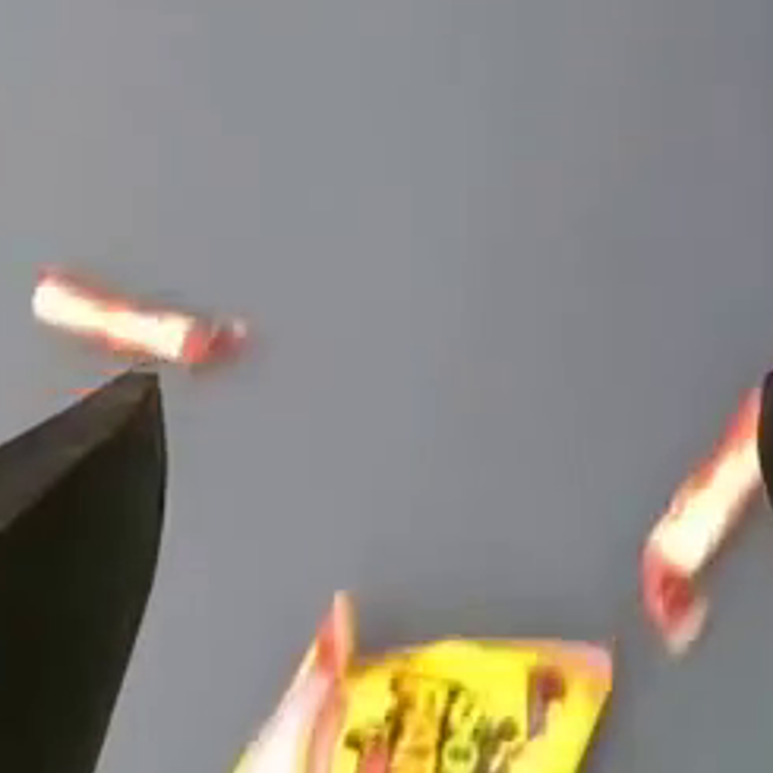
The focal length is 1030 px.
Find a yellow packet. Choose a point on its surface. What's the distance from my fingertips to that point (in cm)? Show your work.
Where the fingertips would meet: at (462, 437), depth ≈ 11.0 cm
Yellow packet: at (440, 733), depth ≈ 21.4 cm
Forward = object depth − fingertip depth = 21.4 − 11.0 = 10.4 cm
Right of the fingertips ≈ 0.5 cm
Down from the fingertips ≈ 8.1 cm
Straight-line distance = √(forward² + right² + down²) = √(10.4² + 0.5² + 8.1²) = 13.2 cm
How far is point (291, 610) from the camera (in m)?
0.26
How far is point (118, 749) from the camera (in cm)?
26.2
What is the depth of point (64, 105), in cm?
36.7
